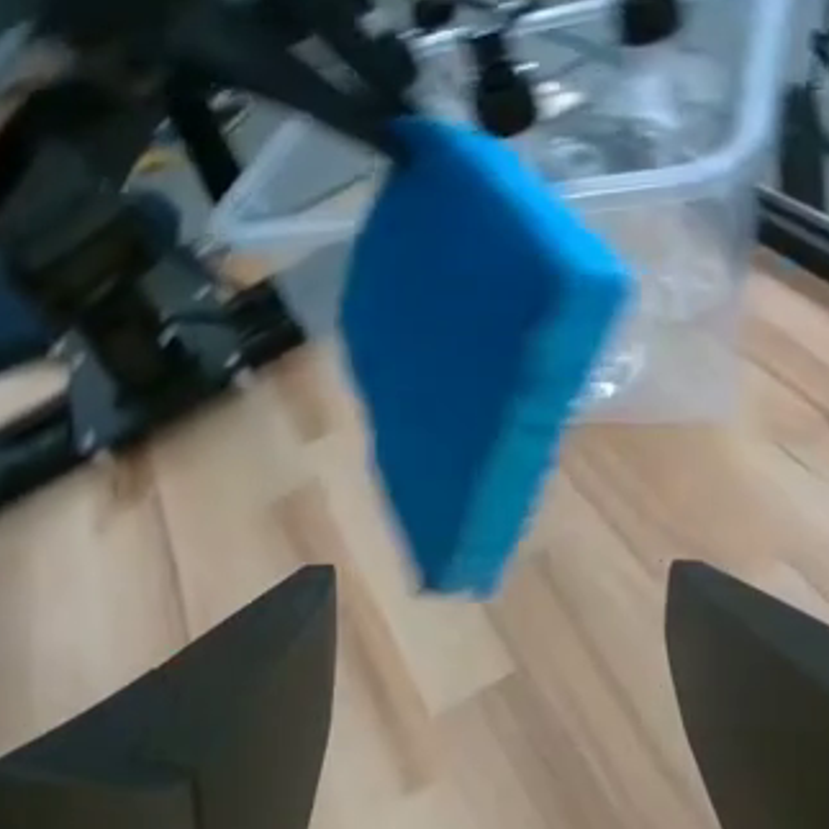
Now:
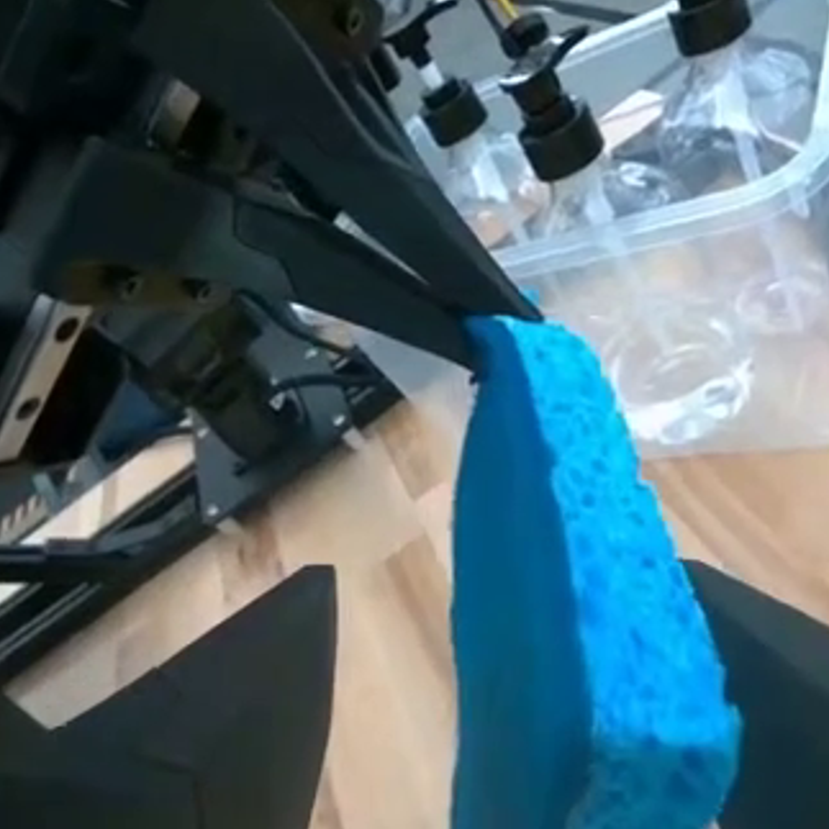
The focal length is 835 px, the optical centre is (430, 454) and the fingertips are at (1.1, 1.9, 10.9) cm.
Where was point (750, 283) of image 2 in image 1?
[652, 266]
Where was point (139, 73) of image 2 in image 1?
out of view
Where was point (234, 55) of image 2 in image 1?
out of view
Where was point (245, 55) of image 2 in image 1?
out of view
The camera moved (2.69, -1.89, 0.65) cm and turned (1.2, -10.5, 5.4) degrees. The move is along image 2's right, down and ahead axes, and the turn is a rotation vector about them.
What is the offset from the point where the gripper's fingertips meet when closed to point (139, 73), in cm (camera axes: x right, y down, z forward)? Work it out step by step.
In image 1: out of view, so can't triangulate
Depth ≈ 14.2 cm
Right of the camera = (x - centre x) × depth / focal length = (139 - 430) × 14.2 / 835 = -4.9 cm
Down from the camera = (y - centre y) × depth / focal length = (73 - 454) × 14.2 / 835 = -6.5 cm
Offset = (right, down, depth) - fingertips = (-4.9, -6.5, 14.2) - (1.1, 1.9, 10.9) = (-6.0, -8.4, 3.3) cm
If I closed now, would that point be between the fingertips? no
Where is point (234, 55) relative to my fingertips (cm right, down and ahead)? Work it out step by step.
In image 1: out of view, so can't triangulate
Depth ≈ 12.8 cm
Right of the camera = (x - centre x) × depth / focal length = (234 - 430) × 12.8 / 835 = -3.0 cm
Down from the camera = (y - centre y) × depth / focal length = (55 - 454) × 12.8 / 835 = -6.1 cm
Offset = (right, down, depth) - fingertips = (-3.0, -6.1, 12.8) - (1.1, 1.9, 10.9) = (-4.1, -8.0, 1.9) cm
If I closed now, would that point be between the fingertips? no
